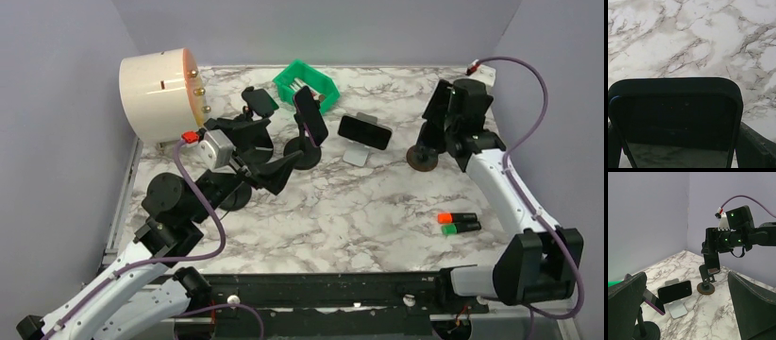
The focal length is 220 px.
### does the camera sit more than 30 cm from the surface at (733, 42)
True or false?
true

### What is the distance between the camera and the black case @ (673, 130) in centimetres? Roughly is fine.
The depth is 13 cm.

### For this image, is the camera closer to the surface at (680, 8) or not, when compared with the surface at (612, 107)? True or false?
false

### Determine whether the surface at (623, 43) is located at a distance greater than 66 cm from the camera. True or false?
false

